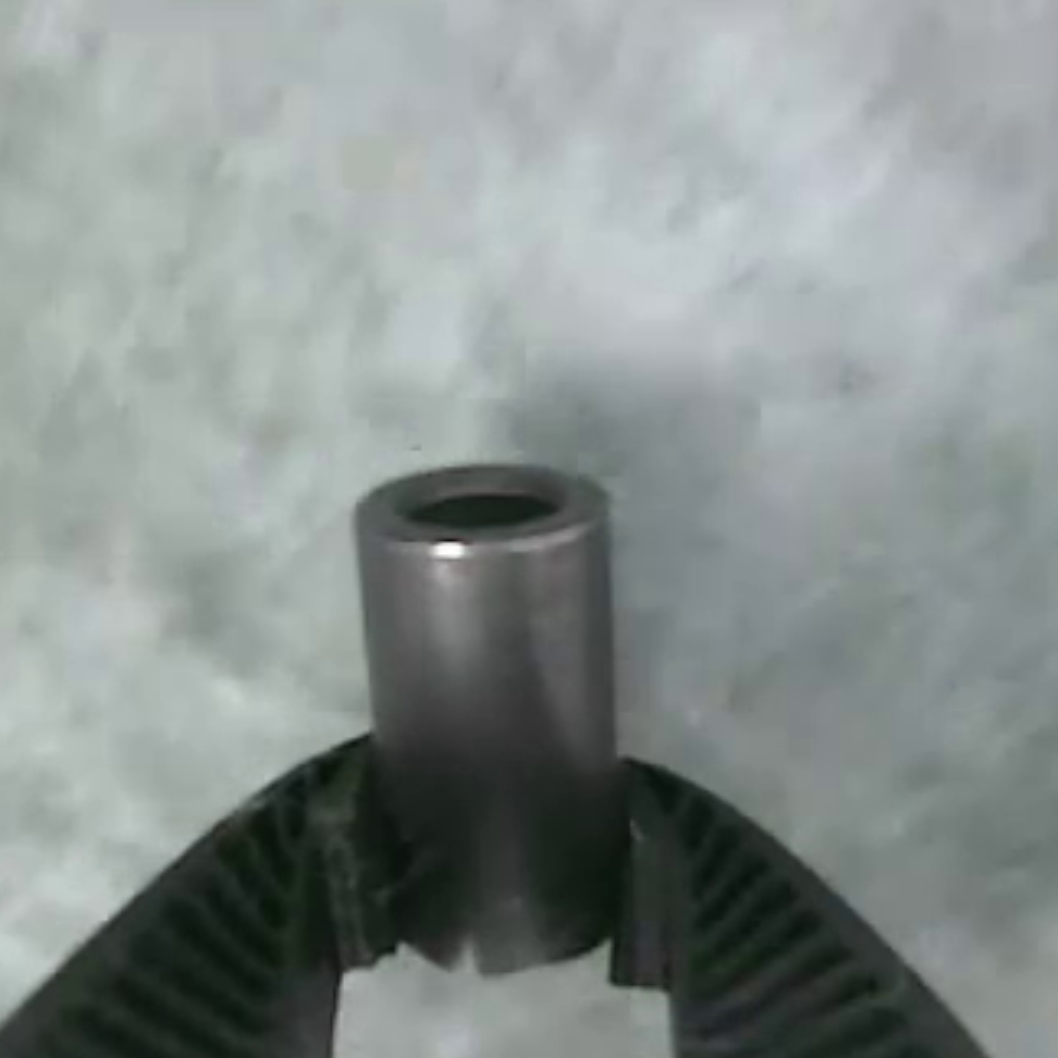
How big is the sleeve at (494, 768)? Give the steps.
True size ~ 3.8 cm
Opposite edges: (478, 464), (506, 972)
Size in pixels = sqrt((506 - 478)**2 + (972 - 464)**2) = 509 px
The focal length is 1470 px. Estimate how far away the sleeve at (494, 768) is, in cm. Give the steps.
Depth = focal length * true size / size in pixels = 1470 * 3.8 / 509 = 11.0 cm
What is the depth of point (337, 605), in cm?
12.4
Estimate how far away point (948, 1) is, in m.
0.118
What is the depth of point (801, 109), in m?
0.119
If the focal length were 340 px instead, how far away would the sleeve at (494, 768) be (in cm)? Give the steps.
Depth = focal length * true size / size in pixels = 340 * 3.8 / 509 = 2.5 cm
